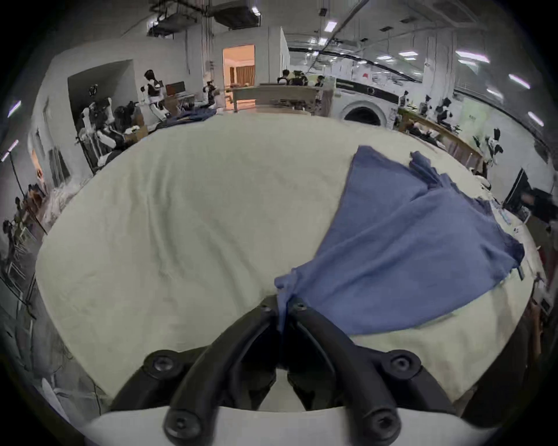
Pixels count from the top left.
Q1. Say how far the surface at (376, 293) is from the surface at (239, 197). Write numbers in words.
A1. Two hundred sixteen millimetres.

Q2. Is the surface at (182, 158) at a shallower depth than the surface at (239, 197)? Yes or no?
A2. No.

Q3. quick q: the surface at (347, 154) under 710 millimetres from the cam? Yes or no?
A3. Yes.

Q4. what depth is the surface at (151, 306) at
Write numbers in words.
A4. One hundred twenty-one millimetres.

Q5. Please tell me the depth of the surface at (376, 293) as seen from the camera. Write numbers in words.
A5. One hundred forty-seven millimetres.

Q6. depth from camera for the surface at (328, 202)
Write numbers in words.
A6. Two hundred thirty-three millimetres.

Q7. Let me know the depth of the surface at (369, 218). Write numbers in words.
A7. Two hundred eight millimetres.

